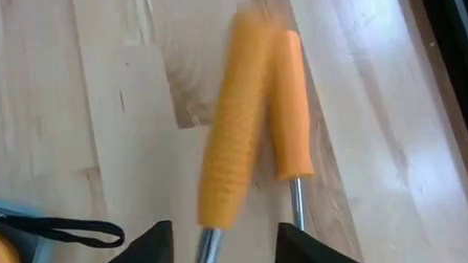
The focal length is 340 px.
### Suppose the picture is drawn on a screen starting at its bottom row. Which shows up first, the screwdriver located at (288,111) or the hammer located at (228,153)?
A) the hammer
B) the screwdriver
A

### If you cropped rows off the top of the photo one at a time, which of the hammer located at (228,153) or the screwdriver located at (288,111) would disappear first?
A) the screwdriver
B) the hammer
A

